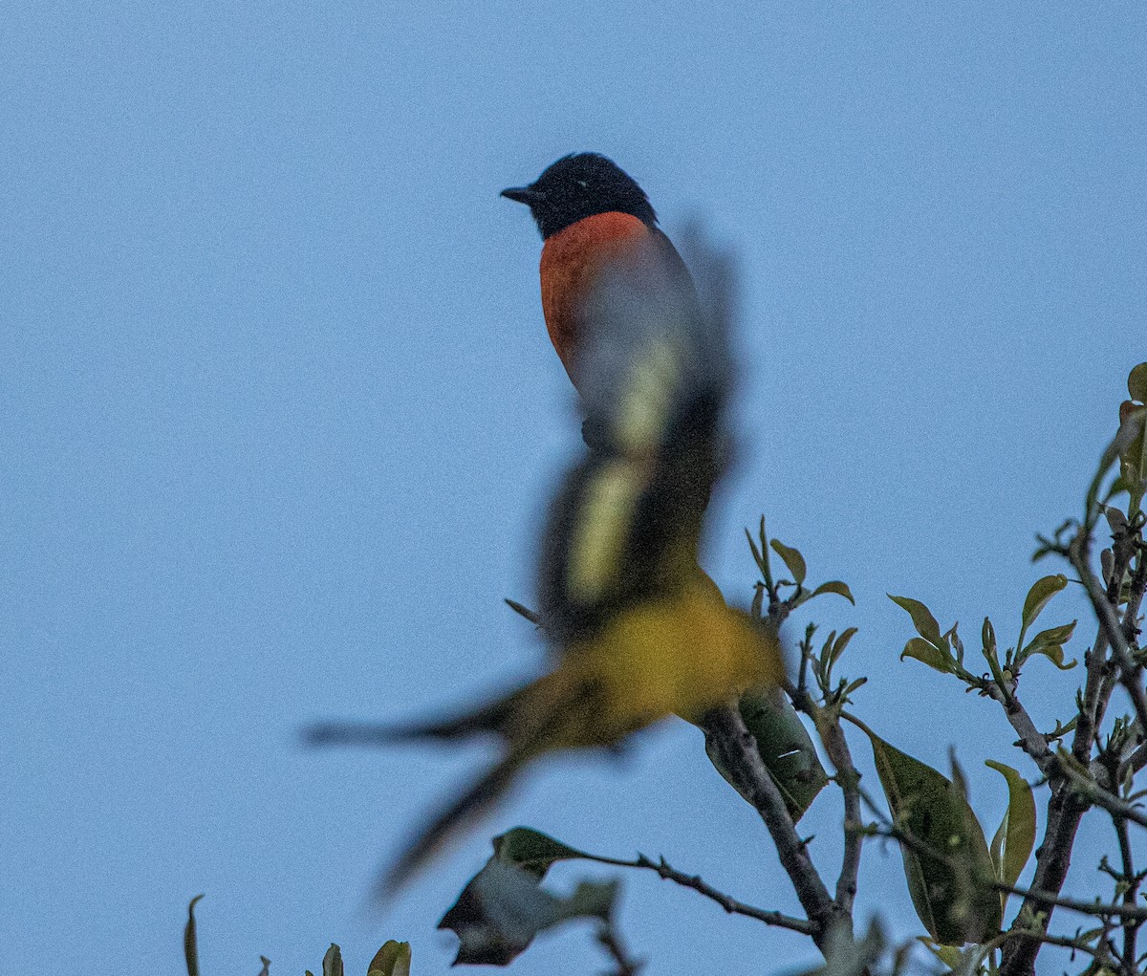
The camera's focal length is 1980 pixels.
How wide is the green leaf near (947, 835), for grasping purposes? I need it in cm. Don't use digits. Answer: two centimetres
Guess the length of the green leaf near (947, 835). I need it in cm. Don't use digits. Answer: five centimetres
